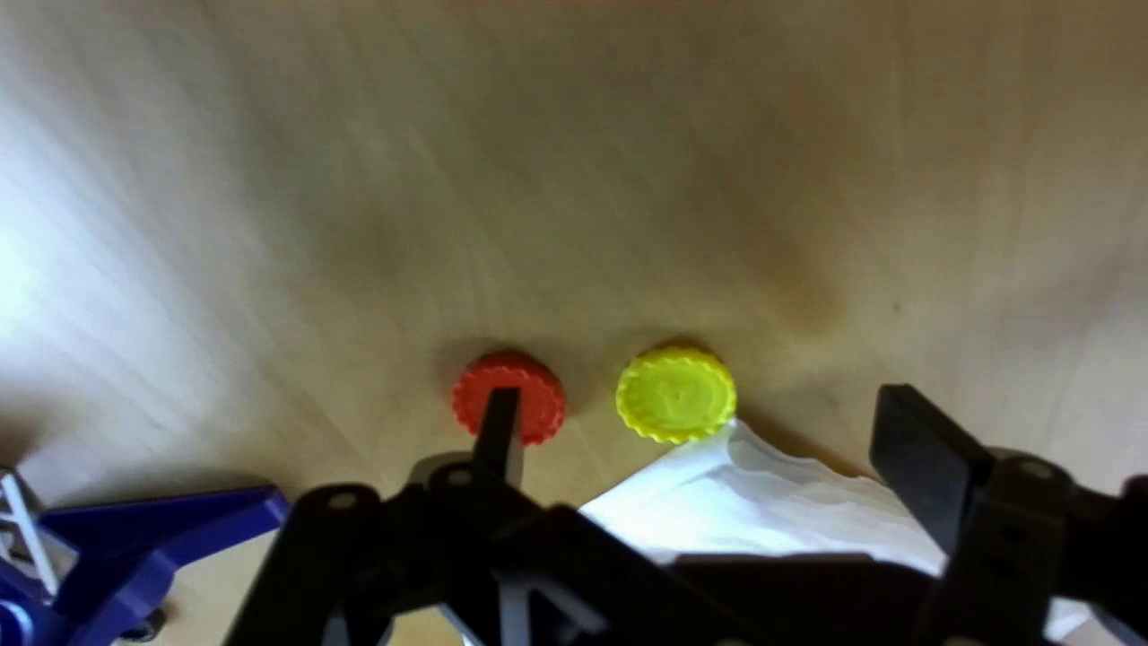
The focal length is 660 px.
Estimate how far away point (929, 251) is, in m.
0.149
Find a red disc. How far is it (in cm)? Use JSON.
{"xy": [542, 392], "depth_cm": 18.2}
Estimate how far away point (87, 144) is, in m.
0.154
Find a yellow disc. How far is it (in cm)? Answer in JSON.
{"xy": [675, 396], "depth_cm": 17.9}
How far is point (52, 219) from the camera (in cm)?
16.8
